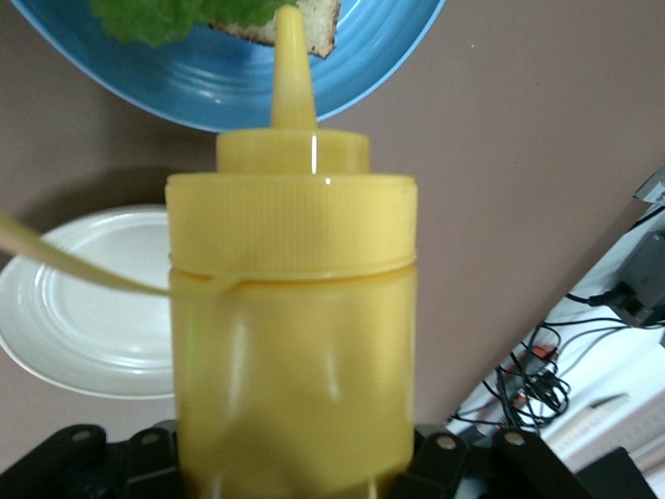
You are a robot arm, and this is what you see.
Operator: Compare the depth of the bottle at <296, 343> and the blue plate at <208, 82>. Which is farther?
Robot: The blue plate.
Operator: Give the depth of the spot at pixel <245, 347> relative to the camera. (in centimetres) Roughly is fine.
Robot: 7 cm.
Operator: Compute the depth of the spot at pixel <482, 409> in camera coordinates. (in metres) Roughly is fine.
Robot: 0.69 m.
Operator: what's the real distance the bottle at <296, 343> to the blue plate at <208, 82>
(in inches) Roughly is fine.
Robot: 7 in.
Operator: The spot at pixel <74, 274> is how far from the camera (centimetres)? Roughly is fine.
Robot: 25 cm.
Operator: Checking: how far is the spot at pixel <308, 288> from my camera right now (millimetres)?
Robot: 68 mm.
